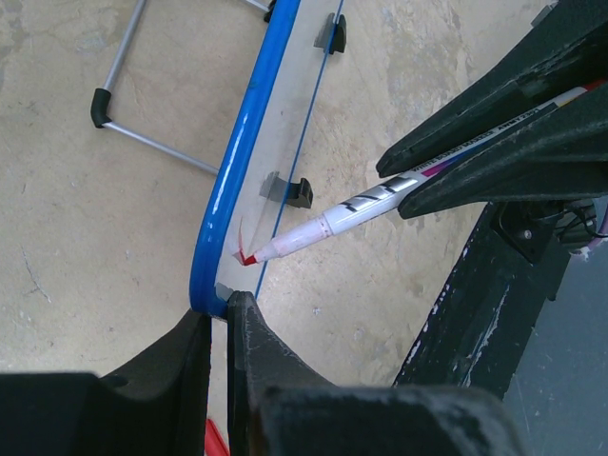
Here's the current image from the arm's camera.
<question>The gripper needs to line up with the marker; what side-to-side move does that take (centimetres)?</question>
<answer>5.2 to the right</answer>
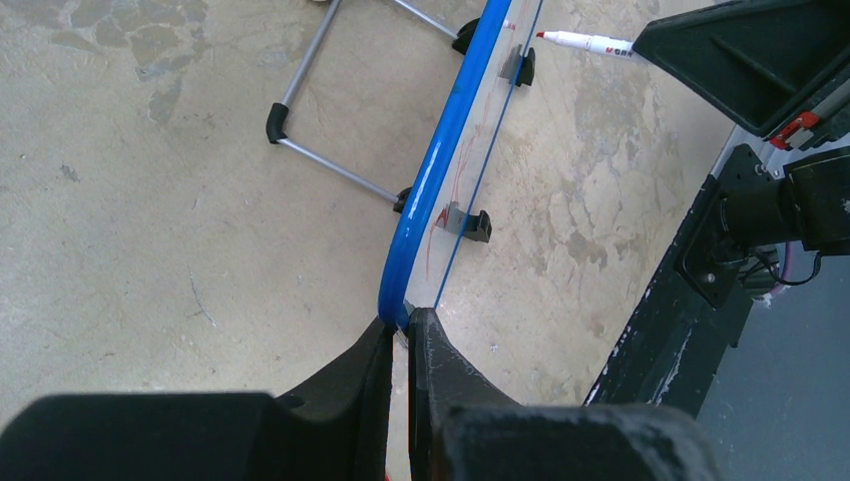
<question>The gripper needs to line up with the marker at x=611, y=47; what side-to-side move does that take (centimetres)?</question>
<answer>11.2 to the right</answer>
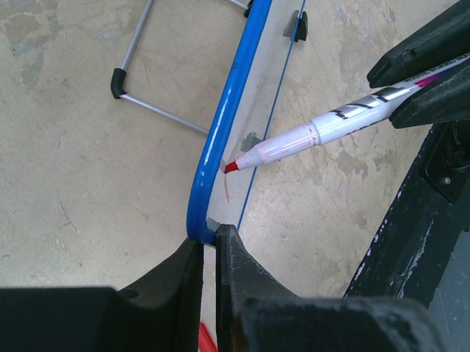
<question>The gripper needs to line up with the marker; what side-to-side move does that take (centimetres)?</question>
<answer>5.4 to the right</answer>
